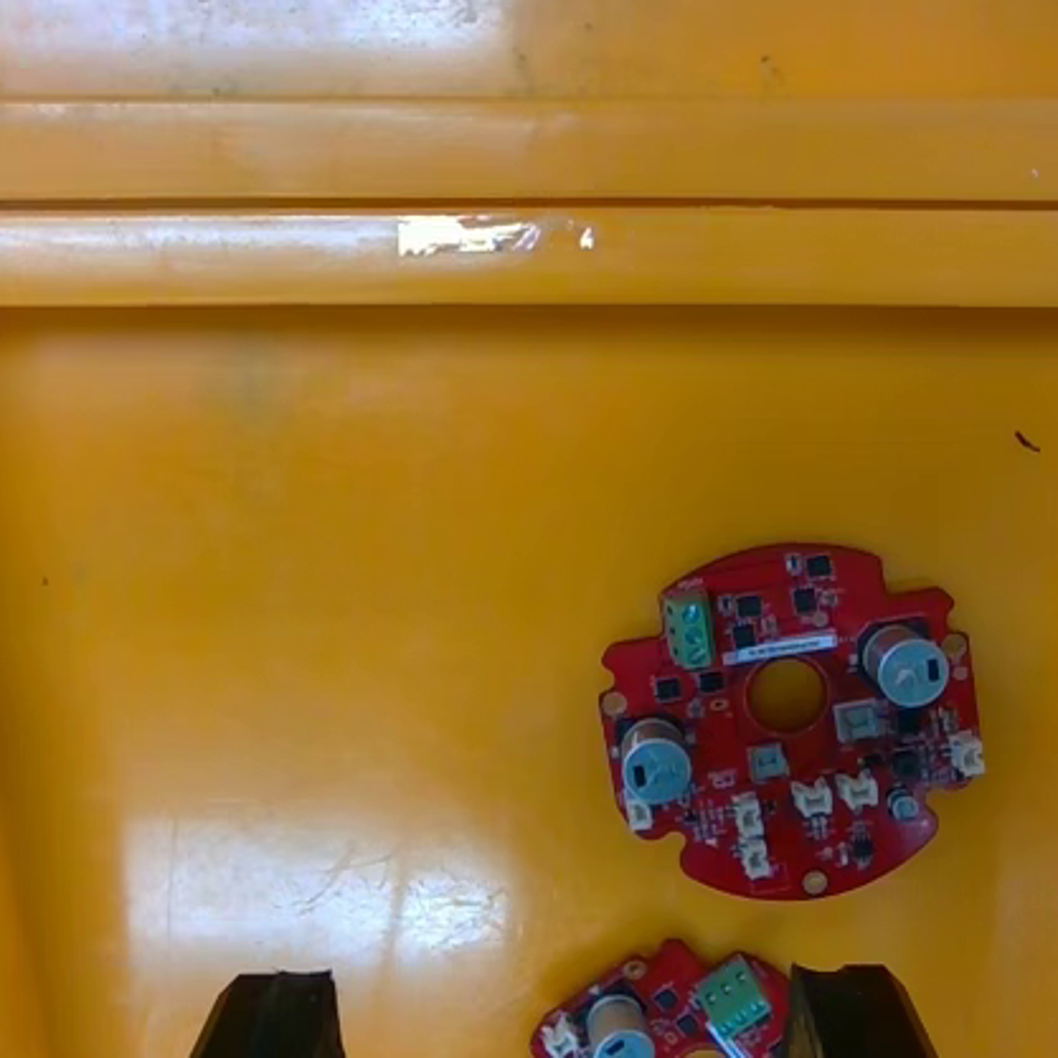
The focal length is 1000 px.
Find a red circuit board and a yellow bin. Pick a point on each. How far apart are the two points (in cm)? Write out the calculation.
Red circuit board: at (874, 772), depth ≈ 24.6 cm
Yellow bin: at (341, 338), depth ≈ 22.7 cm
Gap in the image plane ≈ 16.4 cm
Depth gap = 24.6 - 22.7 = 1.9 cm
Distance = sqrt(gap in the image plane^2 + depth gap^2) = sqrt(16.4^2 + 1.9^2) = 16.5 cm
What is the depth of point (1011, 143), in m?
0.15
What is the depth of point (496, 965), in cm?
27.8
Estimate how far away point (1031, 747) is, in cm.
25.8
